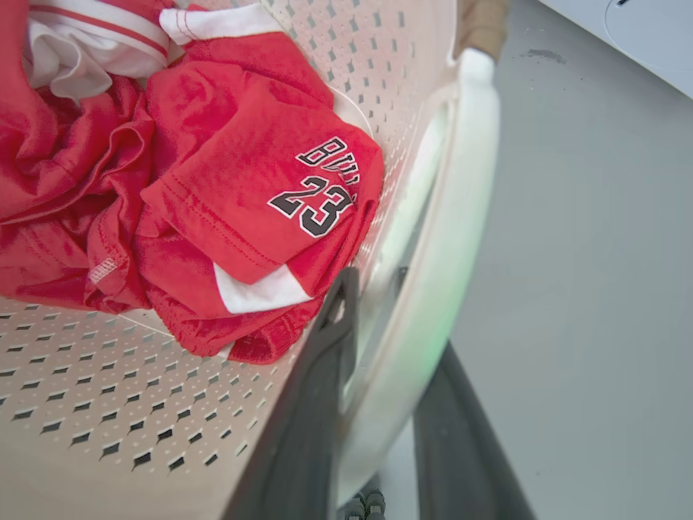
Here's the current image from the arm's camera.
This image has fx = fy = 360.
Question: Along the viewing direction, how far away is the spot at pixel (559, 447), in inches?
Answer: 15.3 in

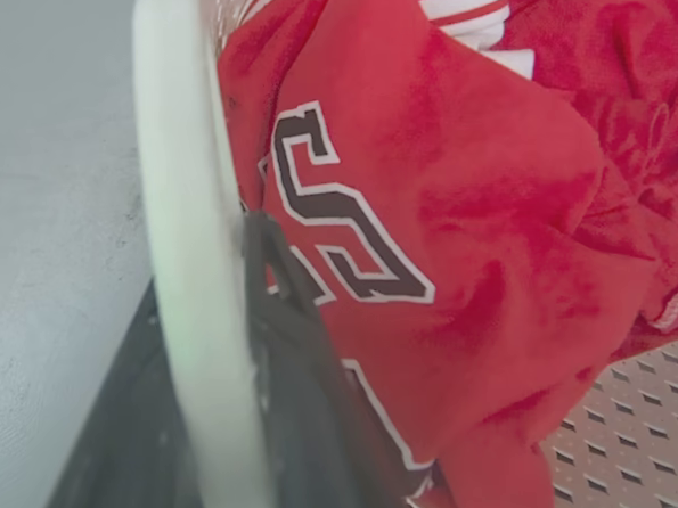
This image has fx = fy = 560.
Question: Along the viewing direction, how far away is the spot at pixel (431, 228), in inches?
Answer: 7.5 in

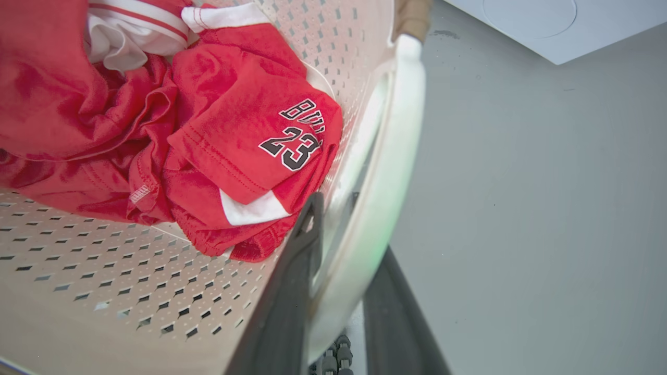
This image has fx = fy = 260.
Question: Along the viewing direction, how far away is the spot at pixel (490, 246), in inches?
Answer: 16.3 in

